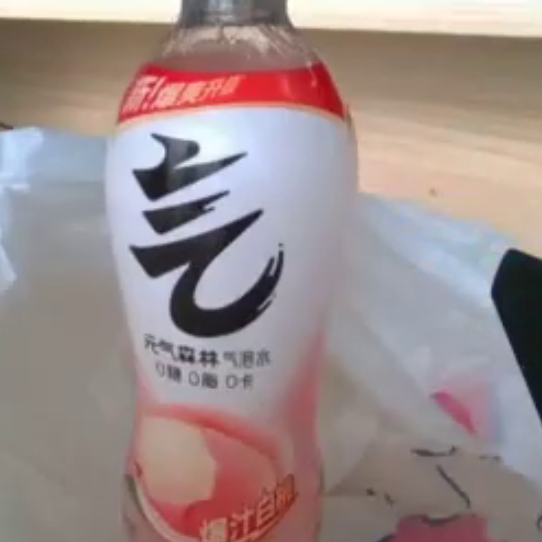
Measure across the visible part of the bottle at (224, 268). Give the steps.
Physical size ≈ 5.7 cm
Edges: (117, 268), (339, 268)
Size in the image = 339 - 117 = 222 px
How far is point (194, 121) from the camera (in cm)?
16.0
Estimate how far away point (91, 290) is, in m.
0.226
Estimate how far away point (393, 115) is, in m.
0.490
